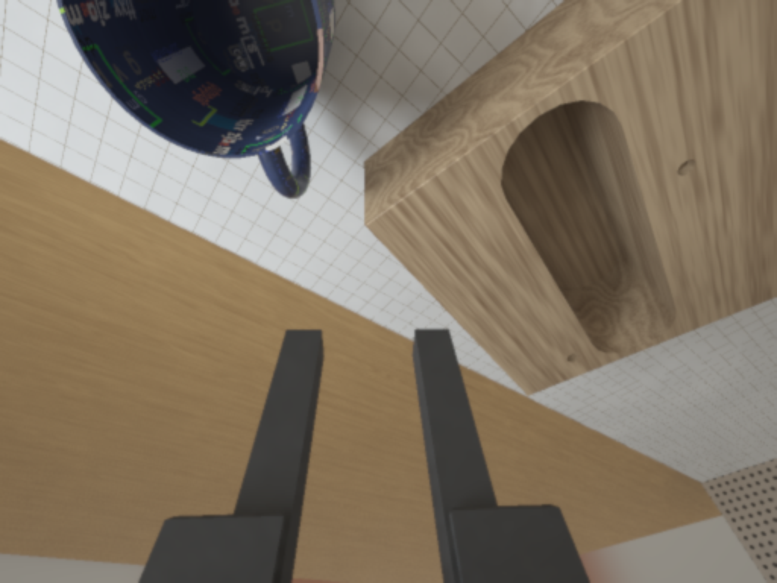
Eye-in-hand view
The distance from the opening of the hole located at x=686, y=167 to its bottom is 0.5 cm.
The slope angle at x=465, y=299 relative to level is 0 degrees.
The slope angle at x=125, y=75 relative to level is 90 degrees.
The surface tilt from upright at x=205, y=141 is 0 degrees.
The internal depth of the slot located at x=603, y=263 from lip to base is 6.7 cm.
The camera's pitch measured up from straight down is 42 degrees.
